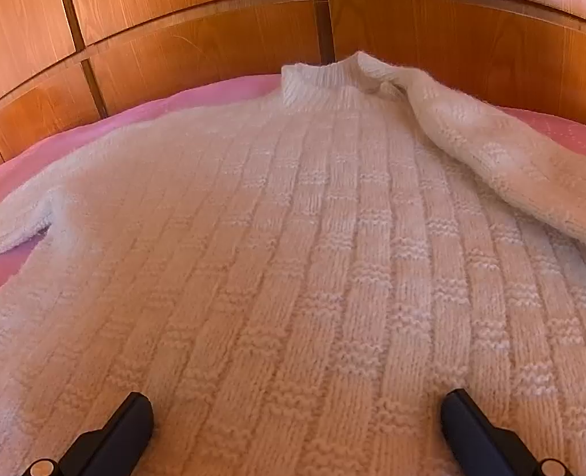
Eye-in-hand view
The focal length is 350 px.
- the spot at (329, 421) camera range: 9.7cm
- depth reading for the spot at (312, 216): 17.6cm
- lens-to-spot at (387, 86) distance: 31.1cm
